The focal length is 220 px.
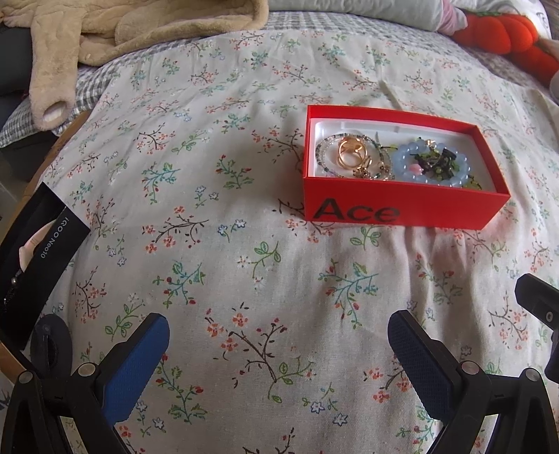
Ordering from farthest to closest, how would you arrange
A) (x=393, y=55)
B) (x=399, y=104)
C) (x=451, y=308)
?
(x=393, y=55)
(x=399, y=104)
(x=451, y=308)

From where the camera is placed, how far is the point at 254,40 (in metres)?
0.365

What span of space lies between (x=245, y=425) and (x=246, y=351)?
5.4cm

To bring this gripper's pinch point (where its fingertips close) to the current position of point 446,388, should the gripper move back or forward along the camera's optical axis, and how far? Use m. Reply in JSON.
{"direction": "back", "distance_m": 0.077}

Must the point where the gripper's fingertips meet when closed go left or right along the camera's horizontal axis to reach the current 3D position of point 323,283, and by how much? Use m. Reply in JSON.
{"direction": "right", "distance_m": 0.033}

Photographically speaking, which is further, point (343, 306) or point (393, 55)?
point (393, 55)

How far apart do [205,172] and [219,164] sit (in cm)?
1.6

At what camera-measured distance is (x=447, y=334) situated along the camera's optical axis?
0.159 meters

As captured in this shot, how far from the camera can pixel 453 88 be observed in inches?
13.06

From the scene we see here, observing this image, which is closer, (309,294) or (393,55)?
(309,294)

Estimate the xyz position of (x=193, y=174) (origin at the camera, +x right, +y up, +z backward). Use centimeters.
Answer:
(-8.9, 6.2, -24.7)

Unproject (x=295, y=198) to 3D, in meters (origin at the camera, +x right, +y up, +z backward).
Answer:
(0.014, 0.033, -0.231)

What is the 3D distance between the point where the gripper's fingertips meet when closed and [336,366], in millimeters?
70

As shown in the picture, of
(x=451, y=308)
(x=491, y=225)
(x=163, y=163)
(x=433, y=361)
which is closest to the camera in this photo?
(x=433, y=361)

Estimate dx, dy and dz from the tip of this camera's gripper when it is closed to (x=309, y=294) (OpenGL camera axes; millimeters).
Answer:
(22, -9, -57)

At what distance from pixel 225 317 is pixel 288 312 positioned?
0.046 m

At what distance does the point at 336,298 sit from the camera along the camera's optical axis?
0.601ft

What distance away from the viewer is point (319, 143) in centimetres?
21.4

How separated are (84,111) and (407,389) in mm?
810

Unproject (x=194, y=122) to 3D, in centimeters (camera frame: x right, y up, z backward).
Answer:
(-11.0, 14.4, -29.3)

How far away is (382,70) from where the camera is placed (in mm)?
351

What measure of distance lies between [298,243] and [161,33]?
23.47 inches

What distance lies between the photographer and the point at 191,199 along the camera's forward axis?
0.759ft

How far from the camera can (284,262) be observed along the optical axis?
0.200 m

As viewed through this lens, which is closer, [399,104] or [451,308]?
[451,308]

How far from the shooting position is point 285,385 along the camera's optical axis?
14.9 cm

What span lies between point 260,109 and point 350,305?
0.253 metres
